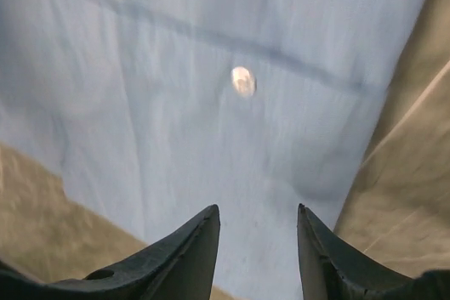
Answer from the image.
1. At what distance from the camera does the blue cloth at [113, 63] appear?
0.205 metres or so.
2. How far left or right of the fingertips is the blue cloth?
Should be 0.091 metres to the left.
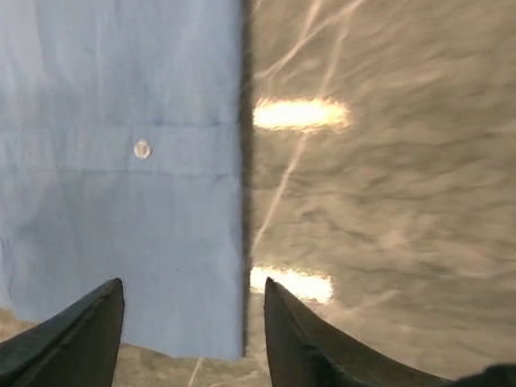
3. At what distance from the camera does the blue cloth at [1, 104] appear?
0.356 metres or so.
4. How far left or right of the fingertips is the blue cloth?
Should be 0.165 metres to the left.
